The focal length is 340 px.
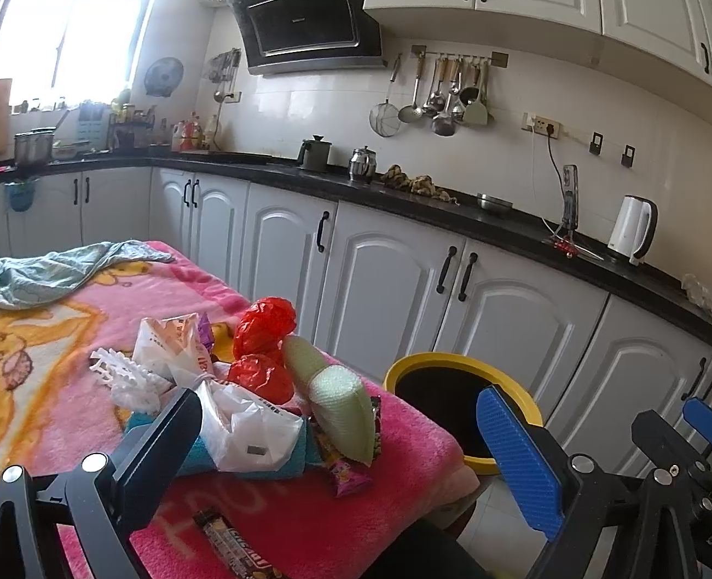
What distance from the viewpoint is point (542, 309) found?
2.406ft

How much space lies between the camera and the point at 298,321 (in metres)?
1.20

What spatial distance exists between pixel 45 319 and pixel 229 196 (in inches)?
38.56

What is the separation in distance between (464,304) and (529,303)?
0.17 m

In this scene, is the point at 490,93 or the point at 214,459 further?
the point at 490,93

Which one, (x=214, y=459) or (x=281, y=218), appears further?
(x=281, y=218)

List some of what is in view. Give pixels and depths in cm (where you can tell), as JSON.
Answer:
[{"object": "candy bar wrapper", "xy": [241, 553], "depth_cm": 16.3}, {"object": "tabletop", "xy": [6, 390]}]

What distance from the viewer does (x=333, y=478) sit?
25.2cm

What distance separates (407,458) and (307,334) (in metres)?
0.89

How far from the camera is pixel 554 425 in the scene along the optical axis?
756 millimetres

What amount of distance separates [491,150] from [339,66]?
2.748 ft

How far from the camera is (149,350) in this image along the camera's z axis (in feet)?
0.79

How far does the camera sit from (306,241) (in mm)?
1070

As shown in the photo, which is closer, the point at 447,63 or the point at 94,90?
the point at 447,63

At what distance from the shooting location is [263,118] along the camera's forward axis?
5.732ft

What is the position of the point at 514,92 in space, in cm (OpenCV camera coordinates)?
(65.0, -79.4, 108.4)

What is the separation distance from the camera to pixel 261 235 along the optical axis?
1.17m

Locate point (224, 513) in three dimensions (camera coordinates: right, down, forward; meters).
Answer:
(-0.098, 0.169, 0.199)
